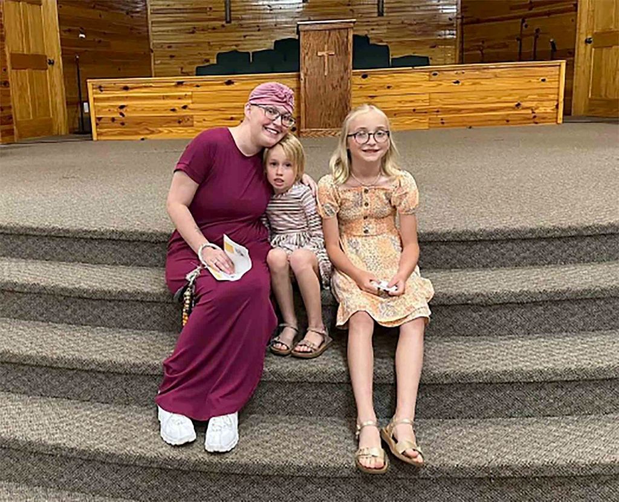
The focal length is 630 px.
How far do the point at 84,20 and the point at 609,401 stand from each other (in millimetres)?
7389

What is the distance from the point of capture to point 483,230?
208 centimetres

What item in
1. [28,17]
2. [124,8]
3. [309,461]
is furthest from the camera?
[124,8]

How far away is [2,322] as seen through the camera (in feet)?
6.81

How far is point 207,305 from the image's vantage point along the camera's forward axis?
65.1 inches

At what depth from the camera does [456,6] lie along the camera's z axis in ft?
28.7

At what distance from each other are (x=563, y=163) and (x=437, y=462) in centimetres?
256

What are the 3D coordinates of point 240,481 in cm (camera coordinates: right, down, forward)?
(-18, 59, 162)

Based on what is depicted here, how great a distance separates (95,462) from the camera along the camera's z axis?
65.7 inches

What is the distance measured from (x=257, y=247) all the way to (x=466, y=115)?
14.9 feet

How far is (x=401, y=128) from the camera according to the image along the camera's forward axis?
5969 mm

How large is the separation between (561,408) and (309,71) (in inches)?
169

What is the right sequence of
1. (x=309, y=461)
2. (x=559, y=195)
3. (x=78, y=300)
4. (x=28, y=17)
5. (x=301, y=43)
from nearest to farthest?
(x=309, y=461)
(x=78, y=300)
(x=559, y=195)
(x=301, y=43)
(x=28, y=17)

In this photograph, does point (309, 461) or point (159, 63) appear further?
point (159, 63)

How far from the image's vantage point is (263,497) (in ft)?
5.32

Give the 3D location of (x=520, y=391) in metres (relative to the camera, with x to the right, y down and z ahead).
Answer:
(0.59, 0.39, 1.75)

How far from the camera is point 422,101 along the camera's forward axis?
5879mm

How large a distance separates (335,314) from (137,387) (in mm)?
621

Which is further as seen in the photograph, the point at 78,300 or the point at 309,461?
the point at 78,300

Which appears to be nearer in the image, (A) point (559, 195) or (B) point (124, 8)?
(A) point (559, 195)

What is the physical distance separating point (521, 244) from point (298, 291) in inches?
30.4

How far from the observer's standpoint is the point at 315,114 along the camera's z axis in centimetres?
559

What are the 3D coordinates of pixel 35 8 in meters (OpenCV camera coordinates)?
(-2.89, -2.56, 6.64)
